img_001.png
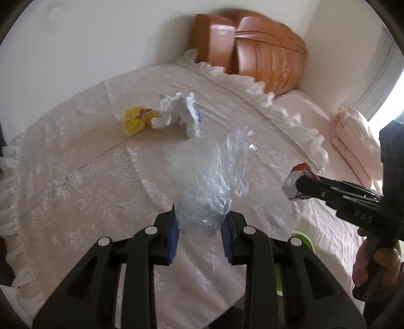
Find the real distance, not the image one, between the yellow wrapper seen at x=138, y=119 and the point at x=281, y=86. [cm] 111.4 centimeters
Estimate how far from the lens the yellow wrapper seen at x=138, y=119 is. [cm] 23.0 centimeters
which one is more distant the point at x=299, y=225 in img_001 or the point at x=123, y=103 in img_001 the point at x=299, y=225 in img_001
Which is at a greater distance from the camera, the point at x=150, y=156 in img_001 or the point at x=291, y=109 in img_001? the point at x=291, y=109 in img_001
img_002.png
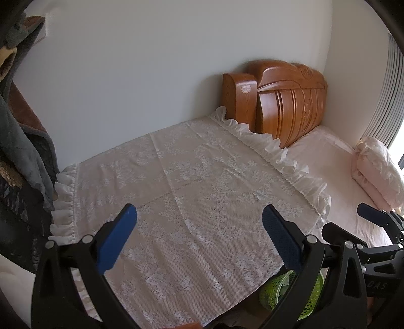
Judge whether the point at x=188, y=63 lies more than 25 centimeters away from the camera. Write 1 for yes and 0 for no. 1
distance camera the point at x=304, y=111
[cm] 88.3 centimeters
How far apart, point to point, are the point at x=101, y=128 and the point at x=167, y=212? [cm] 36.9 centimeters
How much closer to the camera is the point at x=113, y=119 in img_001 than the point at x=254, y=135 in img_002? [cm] 23.7 centimeters
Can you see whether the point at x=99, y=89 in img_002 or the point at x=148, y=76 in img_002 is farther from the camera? the point at x=148, y=76 in img_002
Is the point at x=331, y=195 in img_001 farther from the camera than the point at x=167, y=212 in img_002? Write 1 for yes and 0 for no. 0
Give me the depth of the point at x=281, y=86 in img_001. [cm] 92.8 centimeters
